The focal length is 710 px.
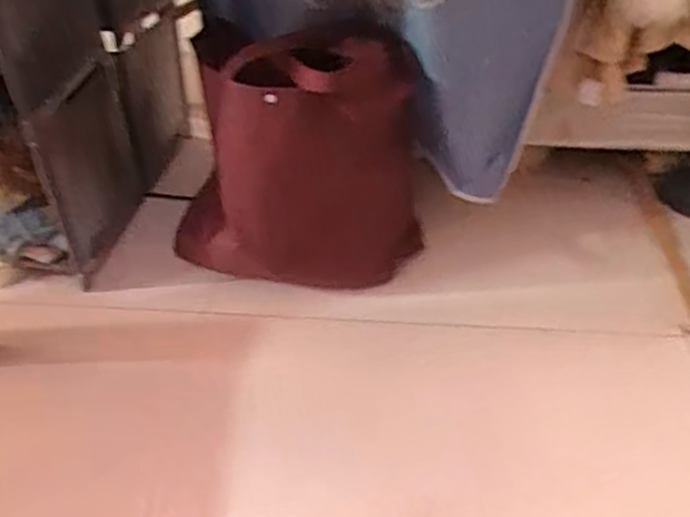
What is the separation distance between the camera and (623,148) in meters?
1.35

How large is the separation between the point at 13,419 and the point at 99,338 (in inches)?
7.26

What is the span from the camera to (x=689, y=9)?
1.03 m

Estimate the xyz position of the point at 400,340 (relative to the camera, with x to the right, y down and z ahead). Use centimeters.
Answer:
(9.1, 13.4, 116.1)

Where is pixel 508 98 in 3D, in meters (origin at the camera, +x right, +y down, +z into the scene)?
(0.266, -0.261, 1.155)

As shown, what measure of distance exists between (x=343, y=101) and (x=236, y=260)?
38.7 centimetres

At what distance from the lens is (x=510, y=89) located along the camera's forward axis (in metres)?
1.15

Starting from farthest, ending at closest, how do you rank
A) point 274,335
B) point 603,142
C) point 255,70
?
point 603,142, point 274,335, point 255,70

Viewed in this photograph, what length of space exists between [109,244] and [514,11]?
0.82 metres

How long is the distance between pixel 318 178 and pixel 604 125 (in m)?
0.54

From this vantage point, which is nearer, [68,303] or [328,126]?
[328,126]

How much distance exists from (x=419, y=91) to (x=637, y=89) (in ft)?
1.34

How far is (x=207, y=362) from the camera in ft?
3.81

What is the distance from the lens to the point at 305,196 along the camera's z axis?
1.23 m

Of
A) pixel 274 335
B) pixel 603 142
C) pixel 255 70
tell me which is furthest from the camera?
pixel 603 142

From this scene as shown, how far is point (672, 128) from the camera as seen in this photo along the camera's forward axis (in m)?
1.32

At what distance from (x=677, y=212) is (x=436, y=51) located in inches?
25.51

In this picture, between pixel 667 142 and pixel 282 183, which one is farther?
pixel 667 142

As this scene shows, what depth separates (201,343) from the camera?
3.891 ft

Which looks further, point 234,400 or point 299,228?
point 299,228

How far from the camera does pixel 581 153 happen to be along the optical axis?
1.37 metres

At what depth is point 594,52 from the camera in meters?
1.10

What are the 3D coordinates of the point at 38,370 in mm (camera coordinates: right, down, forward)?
(-500, 182, 1153)
